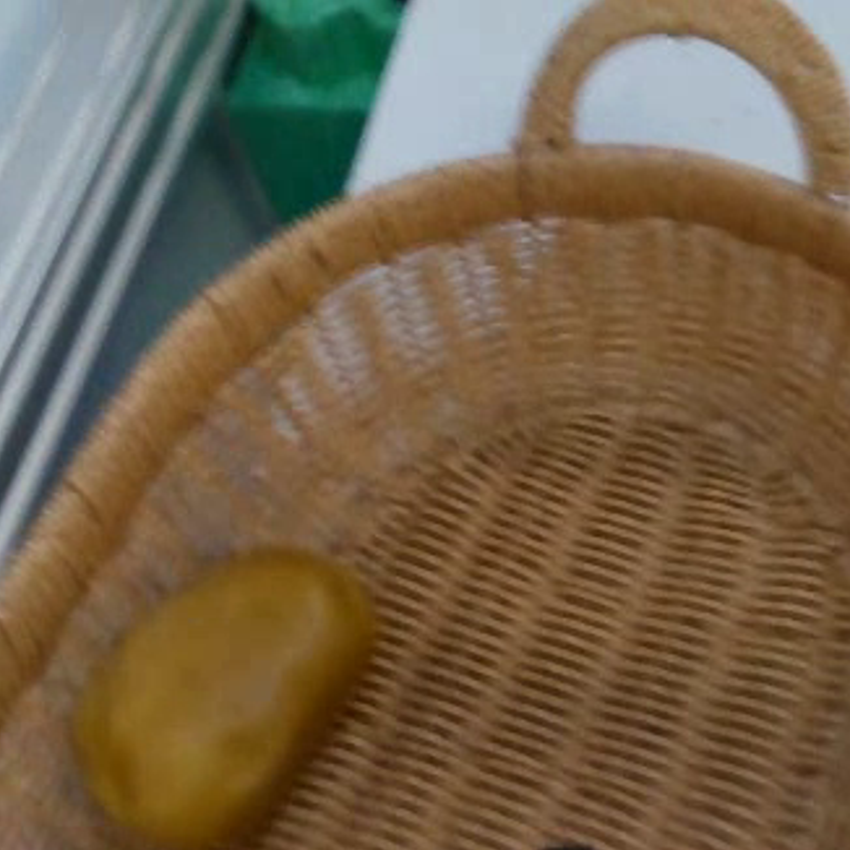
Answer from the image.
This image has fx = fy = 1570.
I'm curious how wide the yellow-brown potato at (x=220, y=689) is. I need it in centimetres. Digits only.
5.8
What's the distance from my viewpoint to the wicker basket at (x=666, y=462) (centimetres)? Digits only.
50.0
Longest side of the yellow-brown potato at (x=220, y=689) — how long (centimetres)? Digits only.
8.7
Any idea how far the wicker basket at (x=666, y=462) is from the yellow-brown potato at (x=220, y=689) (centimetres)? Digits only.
15.9
